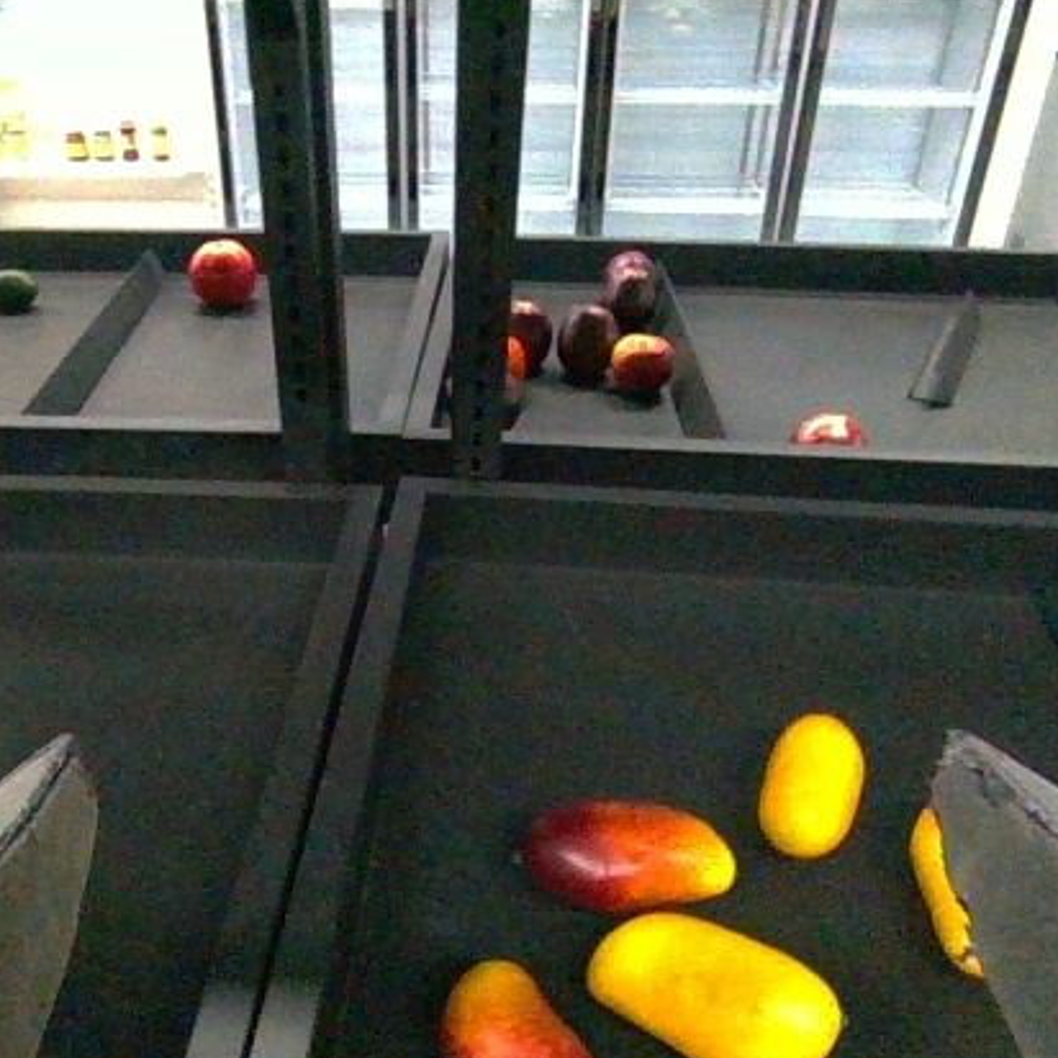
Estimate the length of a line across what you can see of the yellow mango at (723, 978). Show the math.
Real span ≈ 6.6 cm
Endpoints: (686, 1055), (745, 936)
Span in the image = √((745 − 686)² + (1055 − 936)²) = 133 px
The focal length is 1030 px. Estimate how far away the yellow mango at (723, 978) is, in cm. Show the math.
Distance = focal length × real span / span in the image = 1030 × 6.6 / 133 = 51.1 cm
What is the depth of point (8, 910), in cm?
8.1
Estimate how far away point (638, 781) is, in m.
0.675
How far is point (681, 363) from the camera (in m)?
1.209
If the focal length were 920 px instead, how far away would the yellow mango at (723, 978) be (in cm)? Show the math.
Distance = focal length × real span / span in the image = 920 × 6.6 / 133 = 45.7 cm
